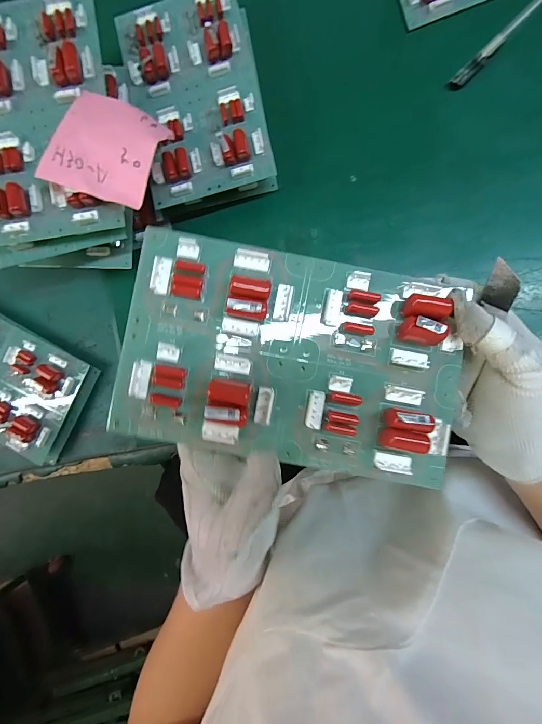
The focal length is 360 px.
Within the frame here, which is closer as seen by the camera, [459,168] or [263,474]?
[263,474]

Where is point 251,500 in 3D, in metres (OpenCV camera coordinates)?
(-0.011, 0.075, 0.196)

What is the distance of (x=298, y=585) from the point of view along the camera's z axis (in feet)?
0.704

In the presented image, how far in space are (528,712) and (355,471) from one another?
108 mm

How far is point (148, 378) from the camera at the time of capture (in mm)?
198

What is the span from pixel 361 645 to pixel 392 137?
0.410m

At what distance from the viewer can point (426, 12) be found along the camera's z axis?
0.340m

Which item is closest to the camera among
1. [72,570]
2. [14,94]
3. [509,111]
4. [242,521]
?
[242,521]

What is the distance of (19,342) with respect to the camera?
376 mm

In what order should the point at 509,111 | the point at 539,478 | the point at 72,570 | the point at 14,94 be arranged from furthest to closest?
the point at 72,570, the point at 509,111, the point at 14,94, the point at 539,478

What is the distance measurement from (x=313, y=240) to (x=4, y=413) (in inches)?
14.38

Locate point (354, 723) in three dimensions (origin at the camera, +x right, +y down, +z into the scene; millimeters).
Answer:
(35, 153, 156)

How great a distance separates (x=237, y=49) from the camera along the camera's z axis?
12.64 inches

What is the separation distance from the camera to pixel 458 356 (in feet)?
0.682

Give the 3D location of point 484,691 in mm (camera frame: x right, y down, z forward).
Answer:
(85, 132, 149)

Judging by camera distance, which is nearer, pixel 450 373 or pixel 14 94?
pixel 450 373

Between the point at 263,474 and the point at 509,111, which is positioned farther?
the point at 509,111

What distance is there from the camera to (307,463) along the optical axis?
0.204 m

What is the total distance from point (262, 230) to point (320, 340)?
8.14 inches

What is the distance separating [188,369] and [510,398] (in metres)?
0.180

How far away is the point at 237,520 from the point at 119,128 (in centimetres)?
28.7

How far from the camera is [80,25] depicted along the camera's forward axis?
0.277 meters

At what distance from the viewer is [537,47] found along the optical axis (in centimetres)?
33.1
